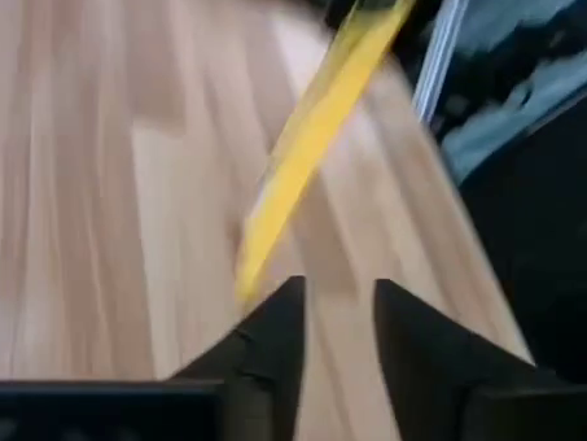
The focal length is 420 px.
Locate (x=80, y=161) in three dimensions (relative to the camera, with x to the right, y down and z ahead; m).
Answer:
(-0.096, -0.027, 0.193)

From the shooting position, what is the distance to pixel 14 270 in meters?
0.16

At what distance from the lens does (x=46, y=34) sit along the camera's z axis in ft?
0.71

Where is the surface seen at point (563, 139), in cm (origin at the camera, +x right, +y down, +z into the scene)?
(129.7, -39.0, 195.7)

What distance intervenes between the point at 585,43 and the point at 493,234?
5.808 feet

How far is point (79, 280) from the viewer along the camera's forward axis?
0.17 metres

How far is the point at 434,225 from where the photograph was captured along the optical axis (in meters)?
0.36

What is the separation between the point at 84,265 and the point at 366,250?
0.17 metres

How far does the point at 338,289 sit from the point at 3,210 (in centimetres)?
17.0

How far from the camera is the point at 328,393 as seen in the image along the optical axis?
0.21 meters

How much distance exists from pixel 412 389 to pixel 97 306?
0.14m

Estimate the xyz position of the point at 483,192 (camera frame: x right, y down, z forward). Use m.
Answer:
(1.025, -0.149, 2.211)

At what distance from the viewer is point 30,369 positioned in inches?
5.70

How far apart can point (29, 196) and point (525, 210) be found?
2291 mm

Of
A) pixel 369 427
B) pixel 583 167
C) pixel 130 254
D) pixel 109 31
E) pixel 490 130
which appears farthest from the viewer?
pixel 490 130

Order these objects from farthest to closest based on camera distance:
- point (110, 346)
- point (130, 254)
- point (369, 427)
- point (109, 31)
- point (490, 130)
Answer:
1. point (490, 130)
2. point (109, 31)
3. point (369, 427)
4. point (130, 254)
5. point (110, 346)

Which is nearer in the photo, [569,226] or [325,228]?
[325,228]

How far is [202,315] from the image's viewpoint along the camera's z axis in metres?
0.19

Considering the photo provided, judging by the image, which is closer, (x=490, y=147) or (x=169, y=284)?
(x=169, y=284)

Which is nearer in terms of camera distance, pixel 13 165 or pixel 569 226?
pixel 13 165

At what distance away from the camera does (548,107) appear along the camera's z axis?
1.98 meters

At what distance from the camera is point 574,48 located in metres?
0.58

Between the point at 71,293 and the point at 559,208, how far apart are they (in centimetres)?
226.3
